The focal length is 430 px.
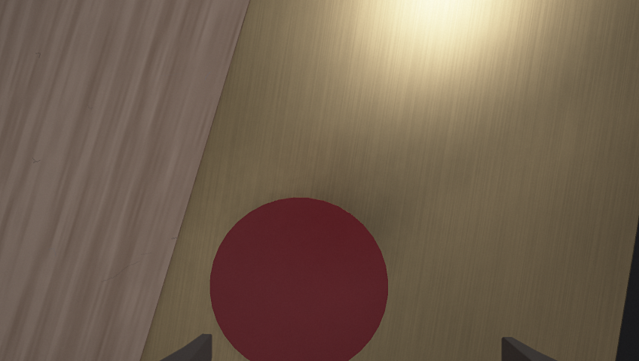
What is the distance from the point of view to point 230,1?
0.243 m

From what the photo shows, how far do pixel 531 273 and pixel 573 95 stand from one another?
104 mm

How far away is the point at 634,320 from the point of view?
1.000 meters

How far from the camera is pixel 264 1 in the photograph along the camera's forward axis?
24.5 centimetres

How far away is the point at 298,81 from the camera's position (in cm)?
24.6

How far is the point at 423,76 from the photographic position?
24.5cm

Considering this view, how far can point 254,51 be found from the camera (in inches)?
9.66

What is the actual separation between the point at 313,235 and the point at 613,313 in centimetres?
17.6

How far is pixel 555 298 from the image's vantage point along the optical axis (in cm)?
24.6

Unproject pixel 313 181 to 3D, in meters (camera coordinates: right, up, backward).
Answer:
(-0.004, -0.001, -0.246)

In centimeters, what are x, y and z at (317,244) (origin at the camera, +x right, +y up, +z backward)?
(-0.1, -3.6, -24.2)

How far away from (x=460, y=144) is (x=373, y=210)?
6.2 cm

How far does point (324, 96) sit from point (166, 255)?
0.414ft

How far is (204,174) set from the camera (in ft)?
0.807

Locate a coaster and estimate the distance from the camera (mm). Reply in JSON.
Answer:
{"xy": [298, 283], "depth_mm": 242}
